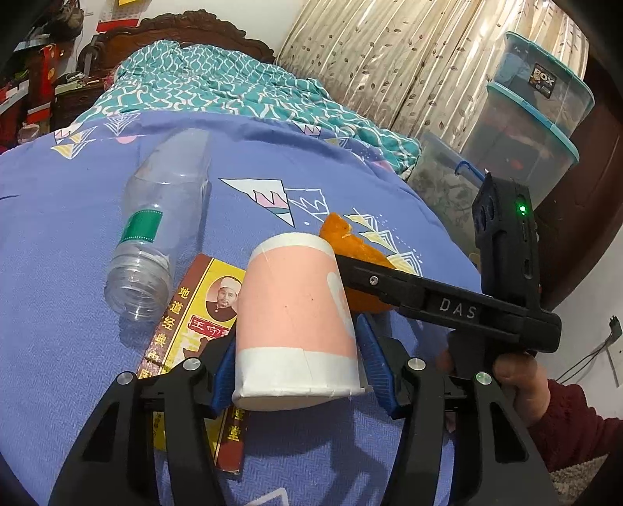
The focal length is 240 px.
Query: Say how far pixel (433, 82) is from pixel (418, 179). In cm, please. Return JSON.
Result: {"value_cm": 92.0}
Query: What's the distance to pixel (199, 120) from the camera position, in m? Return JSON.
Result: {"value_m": 0.371}
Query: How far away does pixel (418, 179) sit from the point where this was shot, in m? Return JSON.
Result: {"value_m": 0.662}
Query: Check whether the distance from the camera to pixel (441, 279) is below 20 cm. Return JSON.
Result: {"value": false}
